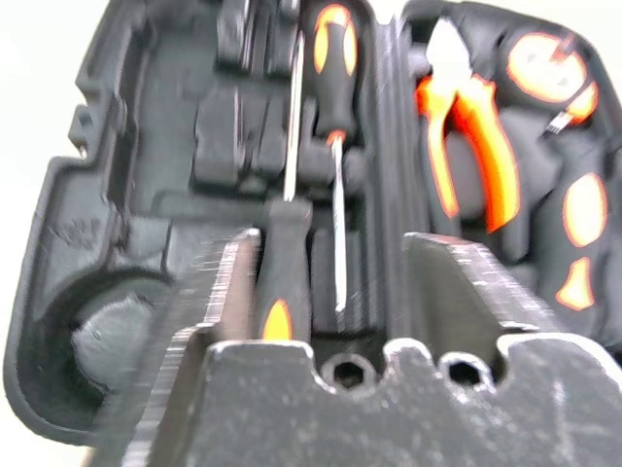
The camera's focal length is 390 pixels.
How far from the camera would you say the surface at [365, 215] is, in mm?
Around 171 millimeters.
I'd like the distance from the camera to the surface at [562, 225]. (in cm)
The depth is 18.3 centimeters.
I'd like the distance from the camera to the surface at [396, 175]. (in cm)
17.4 centimeters or so.
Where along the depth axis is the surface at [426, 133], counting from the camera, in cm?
Maybe 18.9 centimeters.
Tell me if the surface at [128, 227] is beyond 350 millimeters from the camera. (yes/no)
no
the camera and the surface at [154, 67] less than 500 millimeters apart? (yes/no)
yes
